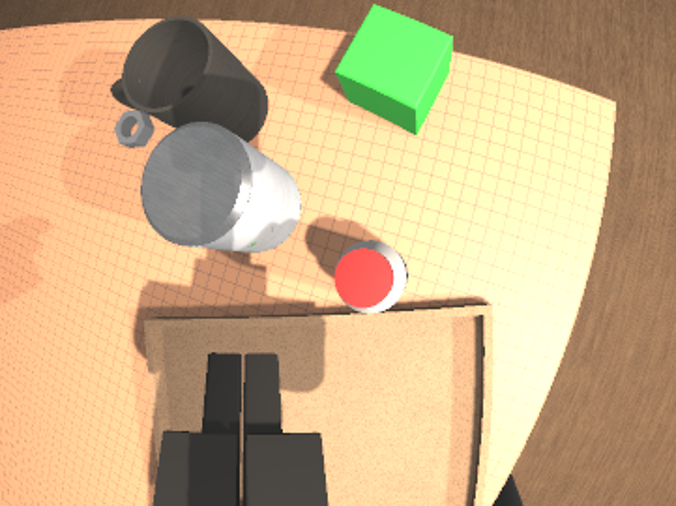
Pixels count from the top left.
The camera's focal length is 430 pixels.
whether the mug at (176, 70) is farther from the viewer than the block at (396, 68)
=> Yep
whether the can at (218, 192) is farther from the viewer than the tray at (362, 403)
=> Nope
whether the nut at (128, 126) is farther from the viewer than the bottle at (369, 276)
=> Yep
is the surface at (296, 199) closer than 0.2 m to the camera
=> Nope
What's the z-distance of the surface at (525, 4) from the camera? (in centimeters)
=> 103.1
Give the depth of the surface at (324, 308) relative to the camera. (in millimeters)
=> 323
